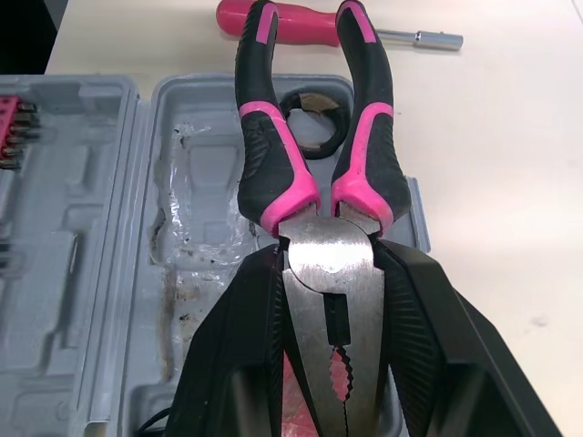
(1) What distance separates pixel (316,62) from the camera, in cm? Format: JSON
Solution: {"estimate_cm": 25.5}
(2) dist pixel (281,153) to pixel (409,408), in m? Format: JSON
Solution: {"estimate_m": 0.065}
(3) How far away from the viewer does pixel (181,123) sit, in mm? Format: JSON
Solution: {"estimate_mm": 214}
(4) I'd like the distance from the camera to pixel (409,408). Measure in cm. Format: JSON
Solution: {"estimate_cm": 6.7}
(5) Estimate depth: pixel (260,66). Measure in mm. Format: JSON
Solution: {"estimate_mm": 116}
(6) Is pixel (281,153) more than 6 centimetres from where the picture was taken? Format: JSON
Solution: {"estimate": true}
